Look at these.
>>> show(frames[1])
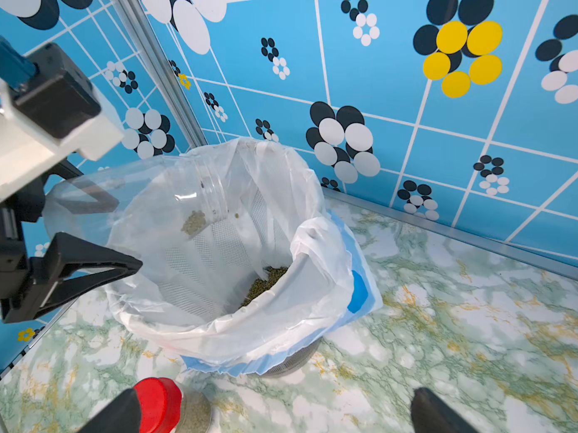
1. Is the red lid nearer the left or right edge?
Left.
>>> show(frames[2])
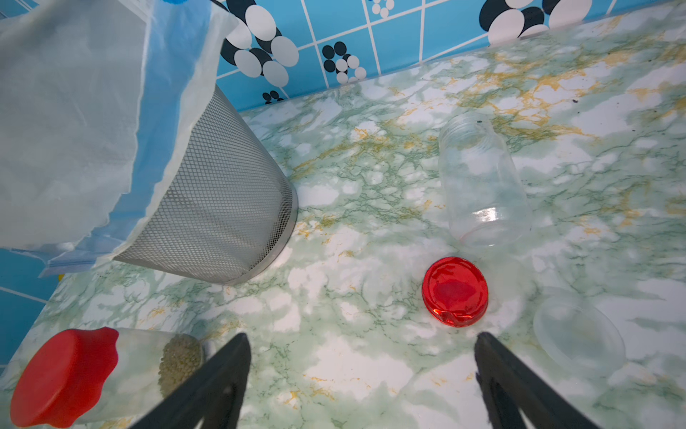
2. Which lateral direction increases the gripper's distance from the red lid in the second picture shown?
Left.
